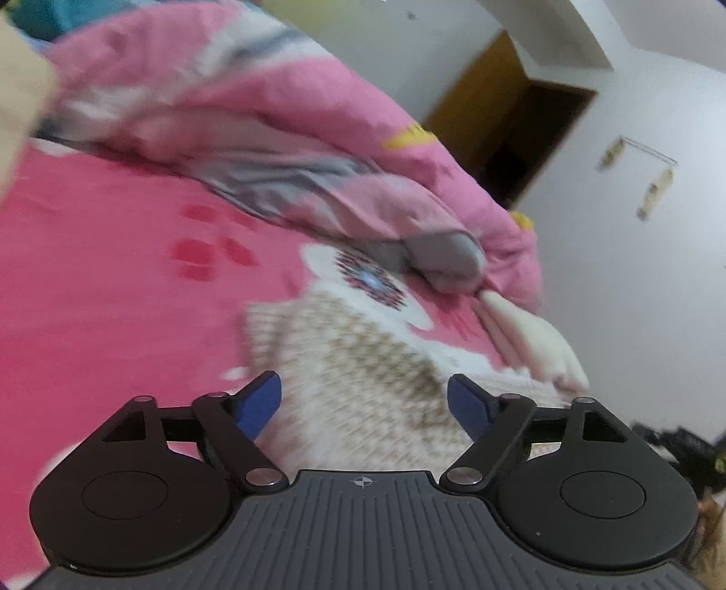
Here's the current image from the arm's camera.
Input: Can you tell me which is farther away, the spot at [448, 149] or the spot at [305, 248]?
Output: The spot at [448, 149].
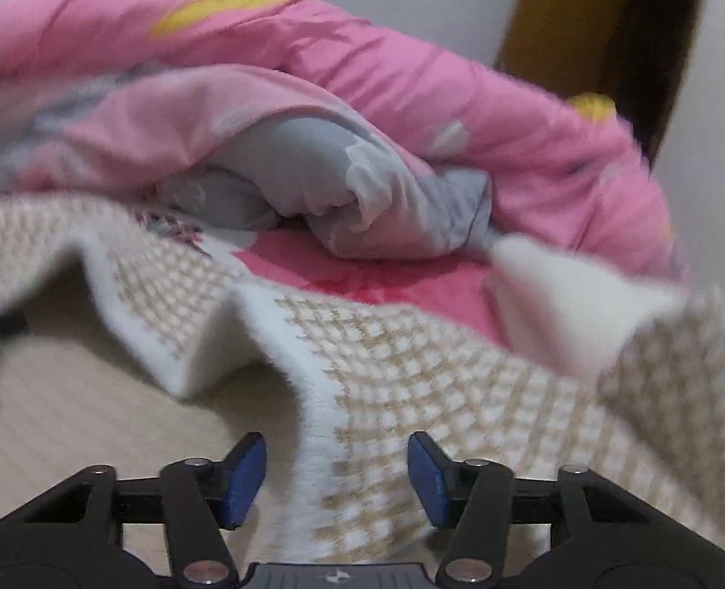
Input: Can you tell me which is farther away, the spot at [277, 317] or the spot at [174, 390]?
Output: The spot at [174, 390].
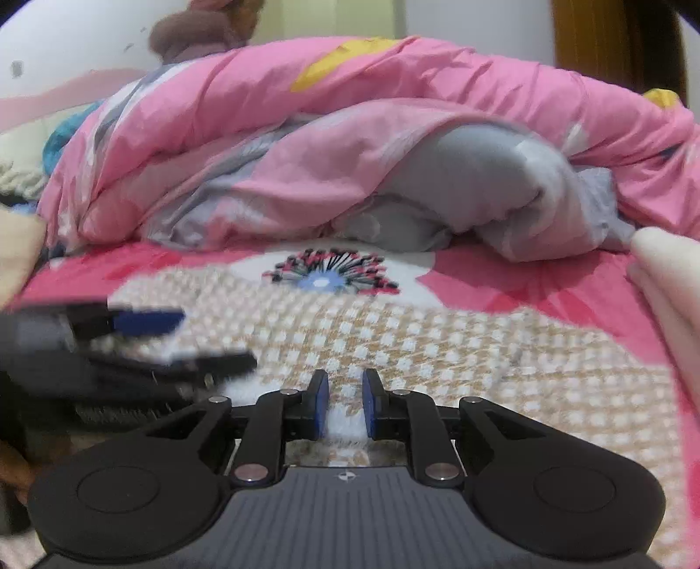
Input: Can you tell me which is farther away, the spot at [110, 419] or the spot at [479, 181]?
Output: The spot at [479, 181].
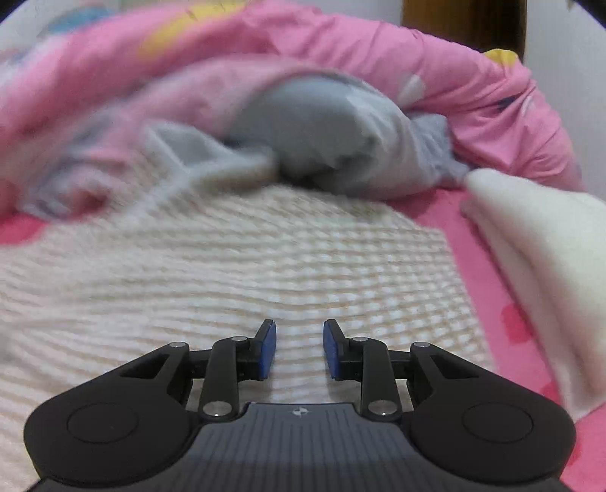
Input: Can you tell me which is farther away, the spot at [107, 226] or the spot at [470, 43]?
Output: The spot at [470, 43].
